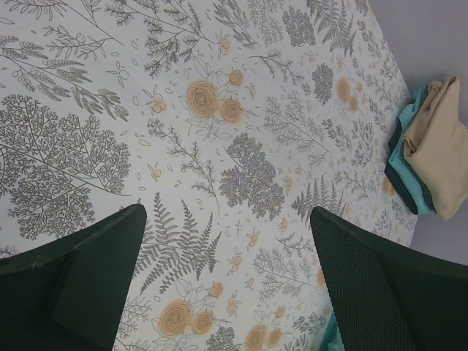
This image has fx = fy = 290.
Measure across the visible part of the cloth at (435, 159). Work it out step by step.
Real span ~ 27.8 cm
Edges: (435, 82), (435, 208)
Apparent span = 208 - 82 = 126 px
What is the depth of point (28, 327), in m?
0.066
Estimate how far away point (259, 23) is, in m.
0.347
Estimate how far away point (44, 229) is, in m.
0.223
